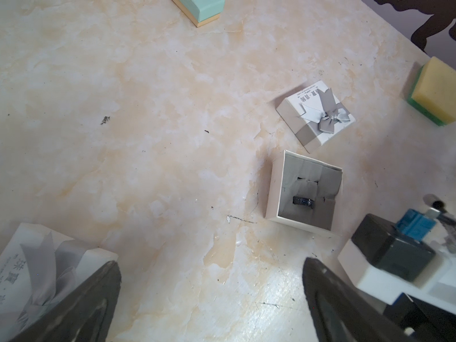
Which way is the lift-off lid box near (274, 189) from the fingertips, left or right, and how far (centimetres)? 7.4 centimetres to the right
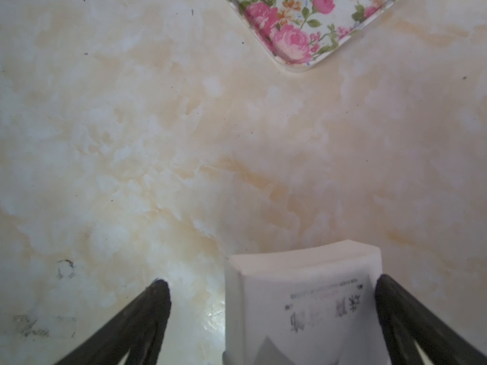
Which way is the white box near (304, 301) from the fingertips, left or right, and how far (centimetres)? 1.2 centimetres to the right
